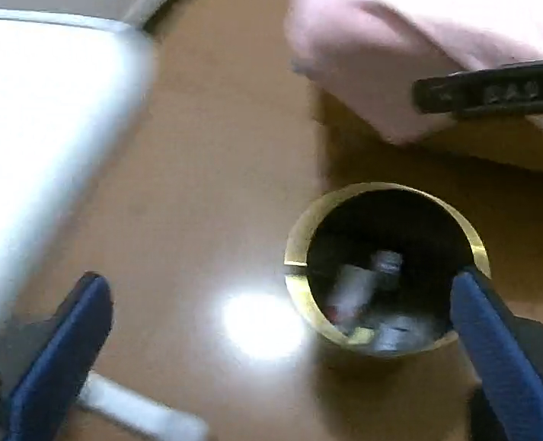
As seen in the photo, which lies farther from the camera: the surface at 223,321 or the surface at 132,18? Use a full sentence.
Looking at the surface at 223,321 and the surface at 132,18, the one further back is the surface at 132,18.
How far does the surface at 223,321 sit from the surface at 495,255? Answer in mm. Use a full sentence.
The actual distance between the surface at 495,255 and the surface at 223,321 is close to 499 millimetres.
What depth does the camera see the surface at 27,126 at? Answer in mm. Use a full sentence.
The camera sees the surface at 27,126 at a depth of 162 millimetres.
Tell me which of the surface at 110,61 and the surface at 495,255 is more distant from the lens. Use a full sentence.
Between the surface at 495,255 and the surface at 110,61, the one that lies farther from the camera is the surface at 495,255.
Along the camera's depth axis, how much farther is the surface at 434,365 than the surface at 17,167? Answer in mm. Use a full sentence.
Depth-wise, the surface at 434,365 exceeds the surface at 17,167 by 556 millimetres.
